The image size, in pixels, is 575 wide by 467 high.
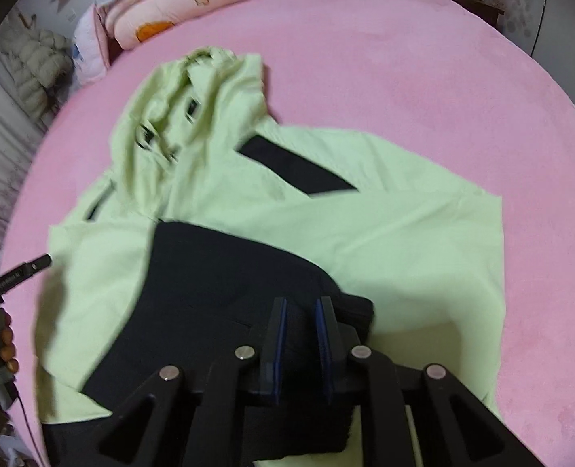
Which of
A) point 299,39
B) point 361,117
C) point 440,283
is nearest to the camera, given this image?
point 440,283

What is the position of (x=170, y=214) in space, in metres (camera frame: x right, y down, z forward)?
(-0.102, -0.017, 0.199)

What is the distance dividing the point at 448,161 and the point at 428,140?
27 mm

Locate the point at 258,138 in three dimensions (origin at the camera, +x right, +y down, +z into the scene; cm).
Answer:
(-2.4, -7.8, 19.5)

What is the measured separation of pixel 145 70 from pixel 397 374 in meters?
0.71

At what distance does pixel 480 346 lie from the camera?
102mm

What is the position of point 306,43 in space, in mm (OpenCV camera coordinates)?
(24, -296, 304)

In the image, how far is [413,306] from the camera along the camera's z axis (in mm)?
127

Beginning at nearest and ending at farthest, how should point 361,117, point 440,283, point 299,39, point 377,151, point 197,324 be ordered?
point 440,283, point 197,324, point 377,151, point 361,117, point 299,39

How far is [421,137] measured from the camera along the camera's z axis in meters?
0.19

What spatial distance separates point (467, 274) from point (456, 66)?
29.7 cm

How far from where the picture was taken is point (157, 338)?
0.15 meters

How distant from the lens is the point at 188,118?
0.22 m

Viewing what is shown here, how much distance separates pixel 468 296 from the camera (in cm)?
11.8

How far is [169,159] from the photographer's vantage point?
9.09 inches

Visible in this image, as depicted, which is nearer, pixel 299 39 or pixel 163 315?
pixel 163 315

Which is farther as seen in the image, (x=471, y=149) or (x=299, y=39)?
(x=299, y=39)

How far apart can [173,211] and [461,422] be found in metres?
0.23

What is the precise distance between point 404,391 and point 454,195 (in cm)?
14.8

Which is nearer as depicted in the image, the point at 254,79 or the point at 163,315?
the point at 163,315

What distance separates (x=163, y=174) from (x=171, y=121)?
7.8cm

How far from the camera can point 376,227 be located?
152mm

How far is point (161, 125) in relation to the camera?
25.4 cm
